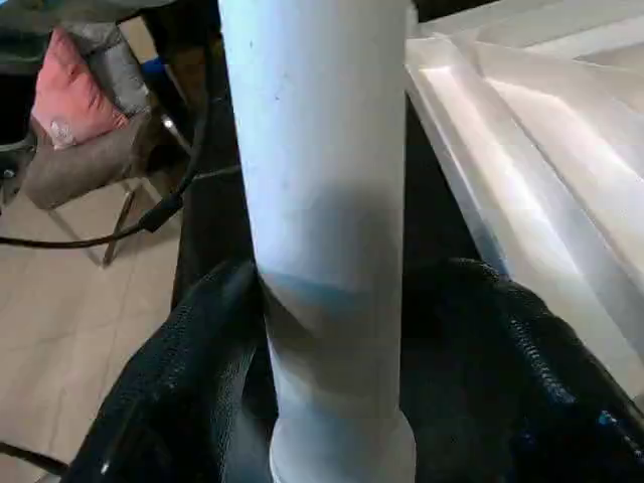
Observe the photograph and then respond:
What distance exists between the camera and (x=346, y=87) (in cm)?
7.7

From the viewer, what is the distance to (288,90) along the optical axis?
0.253 ft

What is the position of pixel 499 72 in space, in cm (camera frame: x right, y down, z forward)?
(19.5, -19.0, 43.5)

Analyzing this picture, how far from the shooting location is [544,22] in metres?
0.48

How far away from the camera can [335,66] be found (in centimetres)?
7.6

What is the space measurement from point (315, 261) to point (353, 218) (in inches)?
0.48

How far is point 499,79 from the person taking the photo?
0.43 m

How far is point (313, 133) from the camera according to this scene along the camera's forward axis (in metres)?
0.08

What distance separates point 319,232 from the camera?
8.4cm

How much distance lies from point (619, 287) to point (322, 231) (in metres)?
0.24

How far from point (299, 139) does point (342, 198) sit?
0.01 metres

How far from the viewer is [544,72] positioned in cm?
41.7

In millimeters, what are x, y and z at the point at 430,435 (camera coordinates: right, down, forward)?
(62, 110, 228)
